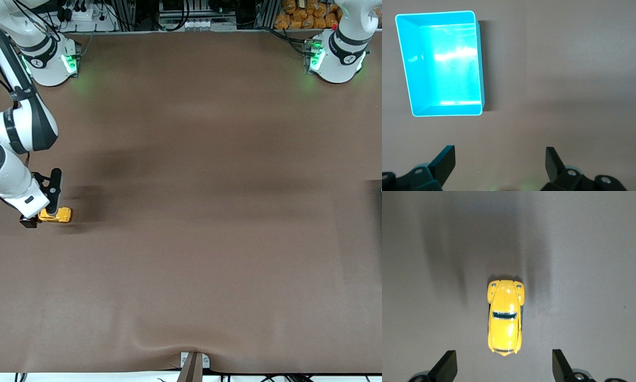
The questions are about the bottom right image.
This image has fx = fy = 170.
Planning a pinch grasp on the car at (x=505, y=320): how wide is it, in m? A rough figure will do. Roughly 0.04 metres.
Give me the longest visible dimension of the car at (x=505, y=320). Give it in m. A rough figure will do. close to 0.10 metres
